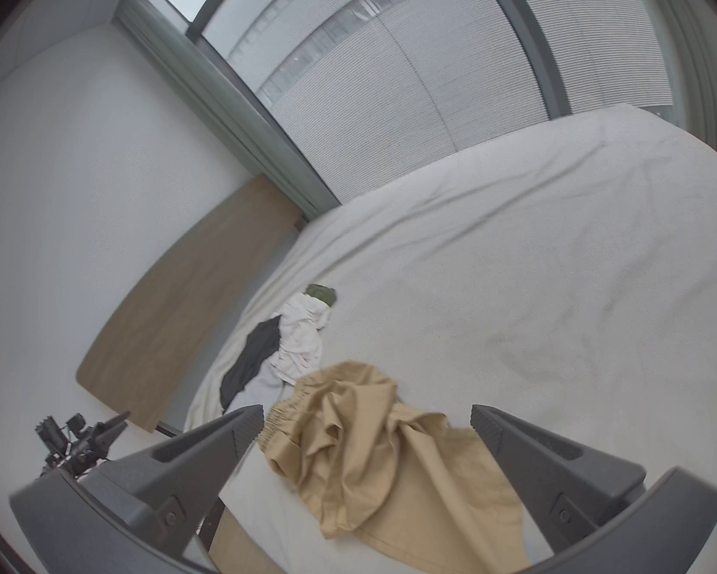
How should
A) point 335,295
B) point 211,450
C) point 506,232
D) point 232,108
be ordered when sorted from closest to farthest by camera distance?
point 211,450 < point 506,232 < point 335,295 < point 232,108

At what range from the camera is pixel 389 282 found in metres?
0.539

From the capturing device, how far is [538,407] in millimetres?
192

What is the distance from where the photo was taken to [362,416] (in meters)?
0.259

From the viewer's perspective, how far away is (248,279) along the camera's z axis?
1.129 metres

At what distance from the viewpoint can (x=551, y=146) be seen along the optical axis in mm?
507

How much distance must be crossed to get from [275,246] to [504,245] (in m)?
1.224

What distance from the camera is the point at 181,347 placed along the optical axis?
2.625 ft

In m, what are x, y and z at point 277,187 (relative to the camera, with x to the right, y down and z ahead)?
(-0.550, -0.667, 1.399)

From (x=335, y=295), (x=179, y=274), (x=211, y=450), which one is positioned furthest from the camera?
(x=179, y=274)

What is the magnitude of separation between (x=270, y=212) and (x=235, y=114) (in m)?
0.638

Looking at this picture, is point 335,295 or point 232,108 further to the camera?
point 232,108

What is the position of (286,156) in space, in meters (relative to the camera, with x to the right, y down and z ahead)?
(-0.432, -0.775, 1.195)

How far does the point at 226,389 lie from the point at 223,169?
1301 mm

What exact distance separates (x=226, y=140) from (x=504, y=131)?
64.08 inches

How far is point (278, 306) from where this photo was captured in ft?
2.736

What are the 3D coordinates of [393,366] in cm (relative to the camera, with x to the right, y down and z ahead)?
(6.0, 13.7, 37.1)

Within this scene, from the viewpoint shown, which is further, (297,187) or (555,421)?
(297,187)

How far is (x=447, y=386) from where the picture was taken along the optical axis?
28.8 centimetres

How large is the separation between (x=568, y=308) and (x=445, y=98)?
3.769 feet

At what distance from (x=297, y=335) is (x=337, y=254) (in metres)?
0.374

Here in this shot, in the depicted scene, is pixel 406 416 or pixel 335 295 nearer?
pixel 406 416

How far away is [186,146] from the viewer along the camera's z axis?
101.2 cm
